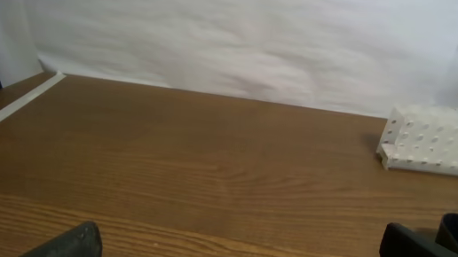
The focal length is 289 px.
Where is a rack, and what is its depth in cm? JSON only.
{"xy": [449, 139], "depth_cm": 42.1}
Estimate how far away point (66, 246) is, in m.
0.08
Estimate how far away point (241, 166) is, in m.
0.43
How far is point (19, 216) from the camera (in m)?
0.31
